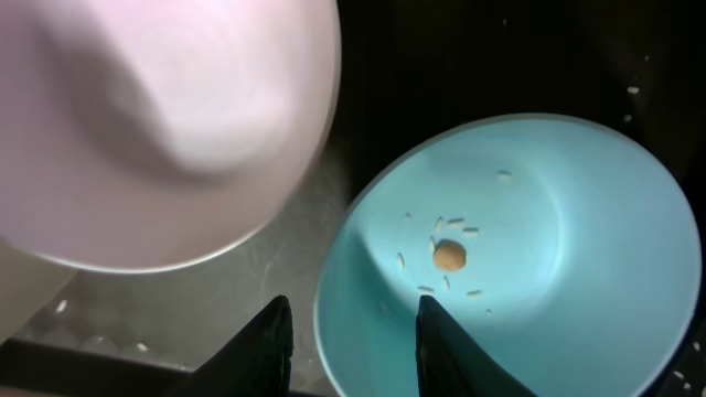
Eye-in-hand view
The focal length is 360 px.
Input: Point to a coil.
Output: I'd need a view that shows the coil, and this one doesn't.
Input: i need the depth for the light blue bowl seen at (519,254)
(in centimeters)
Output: Close to 15.2 cm.
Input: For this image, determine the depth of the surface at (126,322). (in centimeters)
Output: About 15.8 cm from the camera.
